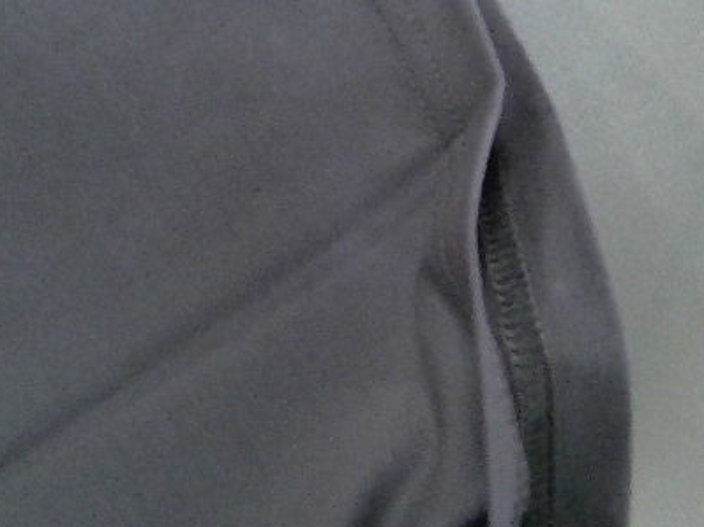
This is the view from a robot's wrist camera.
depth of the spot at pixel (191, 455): 7.1 inches
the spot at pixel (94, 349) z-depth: 7.3 inches
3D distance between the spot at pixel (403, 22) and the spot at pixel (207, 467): 4.4 inches
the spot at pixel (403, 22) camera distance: 7.5 inches
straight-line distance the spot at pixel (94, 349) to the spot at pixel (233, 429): 1.5 inches
